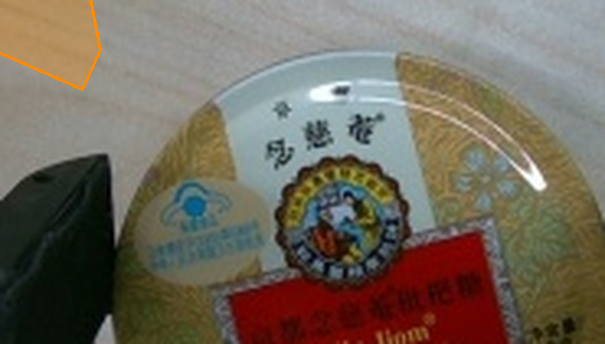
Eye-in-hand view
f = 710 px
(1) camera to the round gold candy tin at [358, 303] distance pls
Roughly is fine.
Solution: 10 cm.
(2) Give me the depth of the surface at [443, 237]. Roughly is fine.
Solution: 10 cm.
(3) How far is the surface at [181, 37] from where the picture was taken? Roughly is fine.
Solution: 12 cm.
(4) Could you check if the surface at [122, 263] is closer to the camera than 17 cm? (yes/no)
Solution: Yes.
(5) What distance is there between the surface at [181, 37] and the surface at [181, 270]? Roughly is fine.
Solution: 4 cm.
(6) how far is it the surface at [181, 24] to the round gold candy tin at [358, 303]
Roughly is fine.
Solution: 6 cm.
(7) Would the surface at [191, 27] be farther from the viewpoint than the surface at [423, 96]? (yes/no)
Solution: Yes.
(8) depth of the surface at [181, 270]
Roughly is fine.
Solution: 10 cm.
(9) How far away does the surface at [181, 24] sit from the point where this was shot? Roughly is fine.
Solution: 12 cm.
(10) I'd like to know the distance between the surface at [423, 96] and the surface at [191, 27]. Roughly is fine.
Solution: 5 cm.
